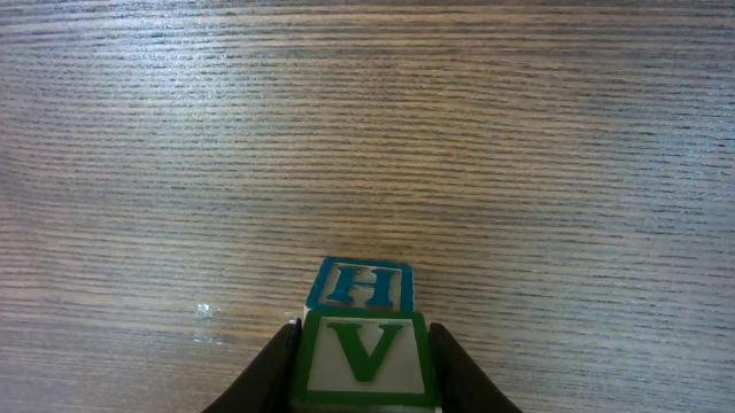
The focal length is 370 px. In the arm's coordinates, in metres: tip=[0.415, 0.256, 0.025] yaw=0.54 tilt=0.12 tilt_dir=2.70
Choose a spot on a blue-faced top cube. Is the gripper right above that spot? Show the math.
Blue-faced top cube: pixel (363, 285)
Spot straight below the gripper: (370, 274)
Offset right in the image ~ -0.002 m
Offset up in the image ~ 0.007 m (measured parallel to the ground, though from here the point appears below the landing spot)
Image right, in the arm's axes = (cos(yaw), sin(yaw)) = (cos(0.54), sin(0.54)) = (0.858, 0.514)
Image up, in the arm's axes = (-sin(yaw), cos(yaw)) = (-0.514, 0.858)
Move = offset right * image right + offset up * image up = -0.002 * (0.858, 0.514) + 0.007 * (-0.514, 0.858) = (-0.005, 0.005) m
Target = tip + move = (0.415, 0.256) + (-0.005, 0.005) = (0.410, 0.261) m
Distance to move = sqrt((-0.005)**2 + 0.005**2) = 0.007 m
Lined up (within 0.02 m)? 0.007 < 0.02, so yes
